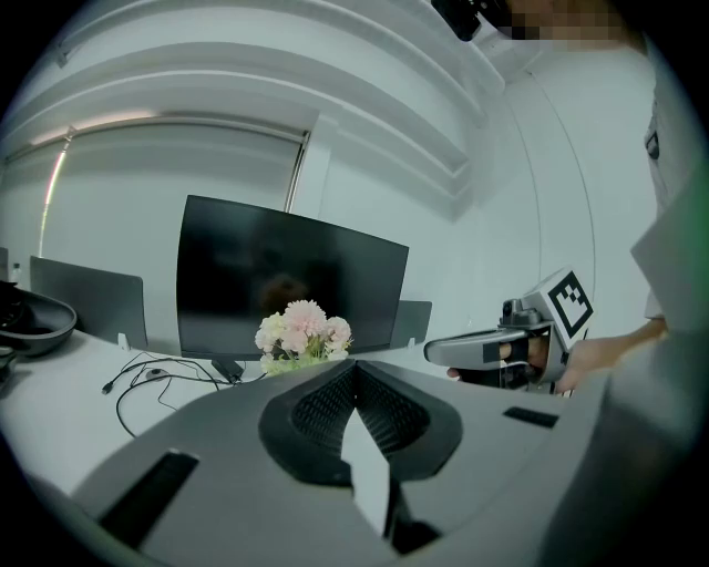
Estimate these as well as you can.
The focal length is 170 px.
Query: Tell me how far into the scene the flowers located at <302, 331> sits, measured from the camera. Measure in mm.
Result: 220 millimetres
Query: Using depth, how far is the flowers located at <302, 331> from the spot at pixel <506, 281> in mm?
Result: 1077 millimetres
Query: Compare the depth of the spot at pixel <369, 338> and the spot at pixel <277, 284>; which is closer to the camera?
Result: the spot at pixel <277, 284>
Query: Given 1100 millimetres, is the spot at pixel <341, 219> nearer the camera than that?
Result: yes
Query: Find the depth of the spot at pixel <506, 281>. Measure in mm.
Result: 756 millimetres
